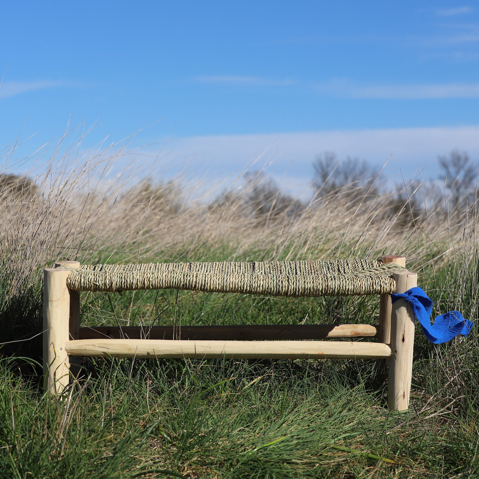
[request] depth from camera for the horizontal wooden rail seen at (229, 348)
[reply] About 2.02 m.
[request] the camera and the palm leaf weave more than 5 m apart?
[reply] No
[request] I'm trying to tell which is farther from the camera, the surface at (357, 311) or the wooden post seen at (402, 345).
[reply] My answer is the surface at (357, 311).
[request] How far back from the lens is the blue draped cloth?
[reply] Depth: 2.15 m.
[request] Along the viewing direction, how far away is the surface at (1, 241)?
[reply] Estimated at 2.45 m.
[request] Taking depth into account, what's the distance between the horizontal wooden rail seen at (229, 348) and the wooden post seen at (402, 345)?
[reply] About 0.51 m, straight-line.
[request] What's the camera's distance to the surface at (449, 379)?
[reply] Somewhere near 2.17 m.
